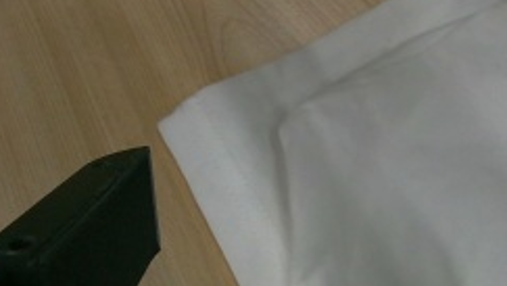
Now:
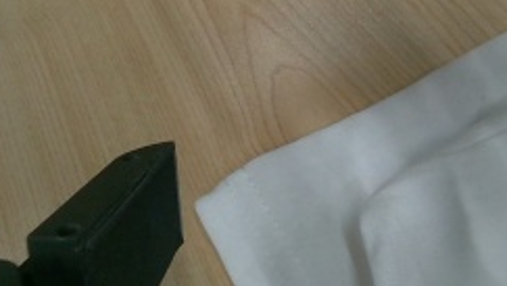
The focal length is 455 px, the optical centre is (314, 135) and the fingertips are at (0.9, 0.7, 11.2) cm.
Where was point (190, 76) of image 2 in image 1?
[156, 29]
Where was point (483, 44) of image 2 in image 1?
out of view
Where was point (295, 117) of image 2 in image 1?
[238, 58]
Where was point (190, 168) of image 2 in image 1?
[155, 99]
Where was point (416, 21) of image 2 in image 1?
out of view
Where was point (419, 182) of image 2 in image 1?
[329, 99]
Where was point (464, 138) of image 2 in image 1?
[370, 68]
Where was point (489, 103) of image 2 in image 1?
[392, 42]
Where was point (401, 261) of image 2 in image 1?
[310, 157]
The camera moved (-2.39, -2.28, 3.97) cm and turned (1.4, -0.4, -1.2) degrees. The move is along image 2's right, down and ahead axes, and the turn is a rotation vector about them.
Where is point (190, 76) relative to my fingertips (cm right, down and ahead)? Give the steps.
Match in image 1: (156, 29)
Lens distortion: small
With the camera's turn undone = (156, 29) rotated by (-1.4, 0.4, 1.2) degrees = (163, 38)
Parallax in y = 38 - 76 = -38 px
Pixels from centre = 38 - 135 = -97 px
Depth = (focal length * move down - pixels from centre * move ahead) / parallax = (455 * (-2.28) - (-97) * 3.97) / (-38) = (-1037.4 - (-385.09)) / (-38) = -652.31 / (-38) = 17.2 cm
Right of the camera = (x - centre x) * depth / focal length = (190 - 314) * 17.2 / 455 = -4.7 cm
Down from the camera = (y - centre y) * depth / focal length = (76 - 135) * 17.2 / 455 = -2.2 cm
Offset = (right, down, depth) - fingertips = (-4.7, -2.2, 17.2) - (0.9, 0.7, 11.2) = (-5.6, -2.9, 6.0) cm
Between the fingers? no
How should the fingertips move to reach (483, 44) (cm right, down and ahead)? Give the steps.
Match in image 1: out of view, so can't triangulate
Depth by eye ~ 16.5 cm
Right of the camera = (x - centre x) * depth / focal length = (483 - 314) * 16.5 / 455 = 6.1 cm
Down from the camera = (y - centre y) * depth / focal length = (44 - 135) * 16.5 / 455 = -3.3 cm
Offset = (right, down, depth) - fingertips = (6.1, -3.3, 16.5) - (0.9, 0.7, 11.2) = (5.2, -4.0, 5.3) cm
Between the fingers? no
